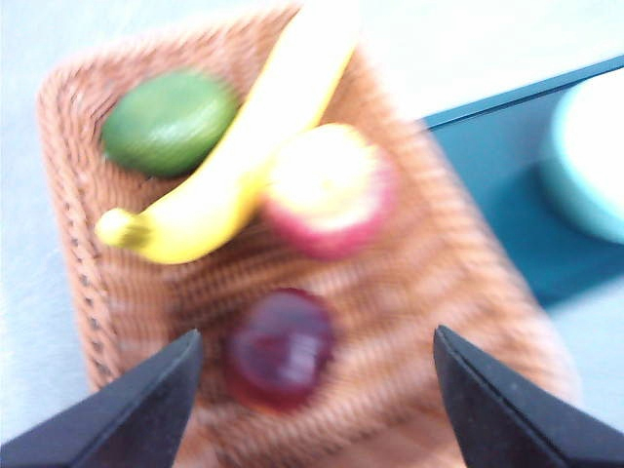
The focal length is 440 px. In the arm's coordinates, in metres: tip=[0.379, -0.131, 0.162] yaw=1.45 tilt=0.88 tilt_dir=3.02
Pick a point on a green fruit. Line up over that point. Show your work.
Green fruit: at (163, 127)
Where the gripper would land: (322, 394)
Error right in the image: about -0.090 m
Error up in the image: about 0.142 m
Image right, in the arm's axes = (cos(yaw), sin(yaw)) = (cos(1.45), sin(1.45)) = (0.121, 0.993)
Image up, in the arm's axes = (-sin(yaw), cos(yaw)) = (-0.993, 0.121)
Move = error right * image right + error up * image up = -0.090 * (0.121, 0.993) + 0.142 * (-0.993, 0.121) = (-0.152, -0.072) m
Goal = tip + move = (0.379, -0.131) + (-0.152, -0.072) = (0.227, -0.203) m
Distance to move = sqrt((-0.152)^2 + (-0.072)^2) = 0.168 m
Lined up to begin with (within 0.02 m)? 0.168 >= 0.02, so no
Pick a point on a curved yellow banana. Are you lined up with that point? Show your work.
Curved yellow banana: at (200, 214)
Where the gripper would land: (322, 394)
Error right in the image: about -0.062 m
Error up in the image: about 0.086 m
Image right, in the arm's axes = (cos(yaw), sin(yaw)) = (cos(1.45), sin(1.45)) = (0.121, 0.993)
Image up, in the arm's axes = (-sin(yaw), cos(yaw)) = (-0.993, 0.121)
Move = error right * image right + error up * image up = -0.062 * (0.121, 0.993) + 0.086 * (-0.993, 0.121) = (-0.093, -0.051) m
Goal = tip + move = (0.379, -0.131) + (-0.093, -0.051) = (0.286, -0.182) m
Distance to move = sqrt((-0.093)^2 + (-0.051)^2) = 0.106 m
Lined up (within 0.02 m)? 0.106 >= 0.02, so no
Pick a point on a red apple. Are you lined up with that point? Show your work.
Red apple: at (330, 194)
Where the gripper would land: (322, 394)
Error right in the image: about 0.004 m
Error up in the image: about 0.090 m
Image right, in the arm's axes = (cos(yaw), sin(yaw)) = (cos(1.45), sin(1.45)) = (0.121, 0.993)
Image up, in the arm's axes = (-sin(yaw), cos(yaw)) = (-0.993, 0.121)
Move = error right * image right + error up * image up = 0.004 * (0.121, 0.993) + 0.090 * (-0.993, 0.121) = (-0.089, 0.015) m
Goal = tip + move = (0.379, -0.131) + (-0.089, 0.015) = (0.290, -0.116) m
Distance to move = sqrt((-0.089)^2 + 0.015^2) = 0.090 m
Lined up (within 0.02 m)? 0.090 >= 0.02, so no
